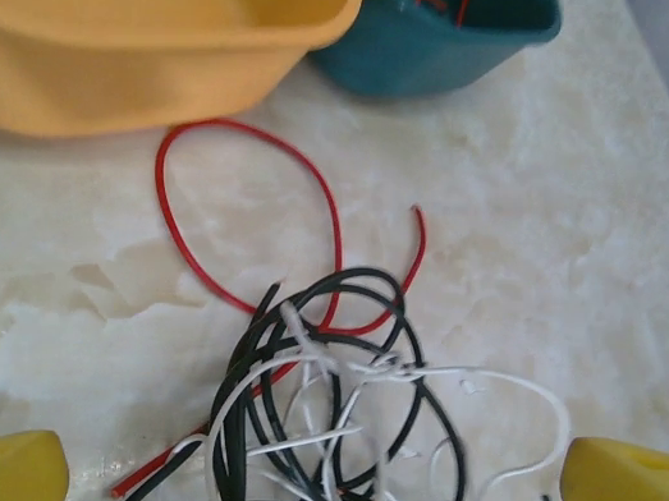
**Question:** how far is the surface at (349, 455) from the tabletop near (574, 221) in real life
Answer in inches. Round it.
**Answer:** 10

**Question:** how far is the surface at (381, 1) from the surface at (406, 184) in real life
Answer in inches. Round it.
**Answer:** 4

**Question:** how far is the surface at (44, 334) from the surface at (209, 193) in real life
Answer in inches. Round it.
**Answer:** 3

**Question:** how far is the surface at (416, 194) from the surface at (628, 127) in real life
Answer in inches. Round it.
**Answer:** 12

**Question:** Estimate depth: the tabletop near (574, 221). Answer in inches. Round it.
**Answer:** 14

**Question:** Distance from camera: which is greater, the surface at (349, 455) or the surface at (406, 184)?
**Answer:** surface at (406, 184)

